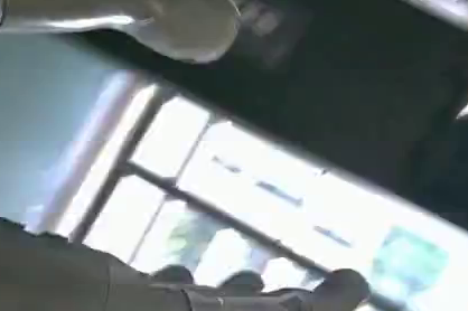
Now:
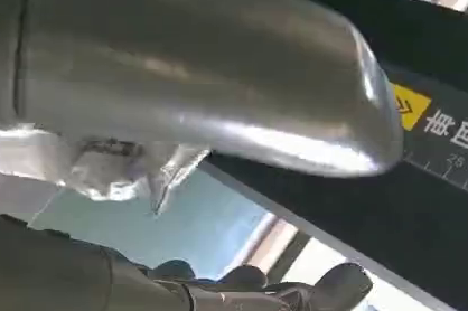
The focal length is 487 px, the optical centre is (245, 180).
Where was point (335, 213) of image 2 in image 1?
[137, 56]
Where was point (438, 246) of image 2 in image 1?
[201, 73]
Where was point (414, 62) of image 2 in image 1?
out of view
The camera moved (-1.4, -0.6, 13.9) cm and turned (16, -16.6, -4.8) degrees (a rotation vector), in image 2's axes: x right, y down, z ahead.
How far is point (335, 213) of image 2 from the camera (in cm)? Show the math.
Match in image 1: (137, 56)
Lens distortion: small
Corrected for the turn = (137, 56) rotated by (-16, 16.6, 4.8) degrees = (286, 194)
Disparity in x = 286 − 335 = -49 px
Pixels from centre = 286 − 245 = 41 px
Depth = (focal length × move right − pixels from centre × move ahead) ÷ disparity = (487 × (-1.4) − 41 × 13.9) ÷ (-49) = (-681.8 − 569.9) ÷ (-49) = -1251.7 ÷ (-49) = 25.5 cm
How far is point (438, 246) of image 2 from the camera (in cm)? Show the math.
Match in image 1: (201, 73)
Lens distortion: small
Corrected for the turn = (201, 73) rotated by (-16, 16.6, 4.8) degrees = (347, 214)
Disparity in x = 347 − 438 = -91 px
Pixels from centre = 347 − 245 = 102 px
Depth = (focal length × move right − pixels from centre × move ahead) ÷ disparity = (487 × (-1.4) − 102 × 13.9) ÷ (-91) = (-681.8 − 1417.8) ÷ (-91) = -2099.6 ÷ (-91) = 23.1 cm
